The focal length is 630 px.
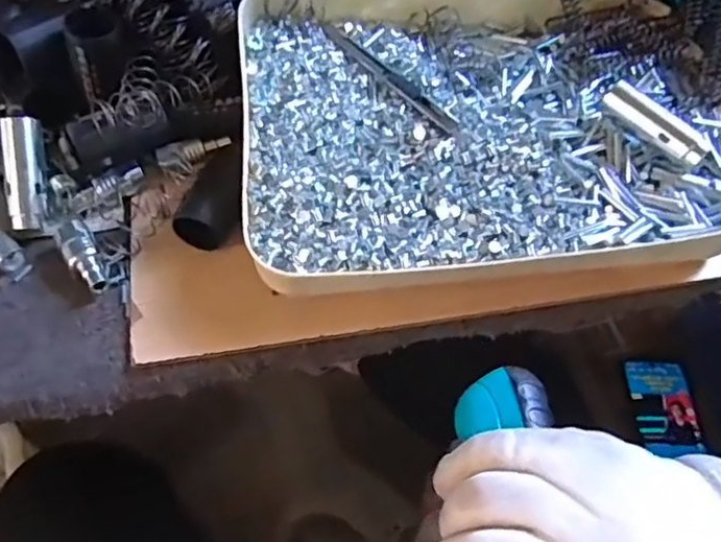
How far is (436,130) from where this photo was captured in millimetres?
396

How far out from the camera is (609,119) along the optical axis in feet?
1.358

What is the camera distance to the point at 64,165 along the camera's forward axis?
1.410ft

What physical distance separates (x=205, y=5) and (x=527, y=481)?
0.358 metres

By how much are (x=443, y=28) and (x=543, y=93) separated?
0.092 m

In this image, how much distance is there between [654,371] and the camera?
72.3cm

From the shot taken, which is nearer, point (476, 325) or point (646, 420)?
point (476, 325)

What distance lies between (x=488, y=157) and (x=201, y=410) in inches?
25.79

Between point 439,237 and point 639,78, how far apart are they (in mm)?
214

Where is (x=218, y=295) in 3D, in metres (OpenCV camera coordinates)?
(-0.088, 0.015, 0.387)

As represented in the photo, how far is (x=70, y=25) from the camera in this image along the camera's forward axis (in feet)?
1.254

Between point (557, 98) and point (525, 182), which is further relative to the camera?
point (557, 98)

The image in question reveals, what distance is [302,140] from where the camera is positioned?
1.263ft

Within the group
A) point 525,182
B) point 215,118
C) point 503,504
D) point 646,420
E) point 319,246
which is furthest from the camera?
point 646,420

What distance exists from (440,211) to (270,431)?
0.657m

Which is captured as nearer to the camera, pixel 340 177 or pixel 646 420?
pixel 340 177

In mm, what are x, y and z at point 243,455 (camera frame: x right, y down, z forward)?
(-171, 270, 916)

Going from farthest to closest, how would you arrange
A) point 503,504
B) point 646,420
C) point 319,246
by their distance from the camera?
point 646,420, point 319,246, point 503,504

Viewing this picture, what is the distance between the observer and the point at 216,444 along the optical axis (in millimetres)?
903

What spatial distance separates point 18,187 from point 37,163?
1.9 centimetres

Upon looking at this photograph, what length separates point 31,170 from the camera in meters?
0.398

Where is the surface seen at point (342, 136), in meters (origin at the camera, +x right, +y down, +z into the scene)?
(-0.011, -0.084, 0.393)

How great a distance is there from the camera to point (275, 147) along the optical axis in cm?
37.9
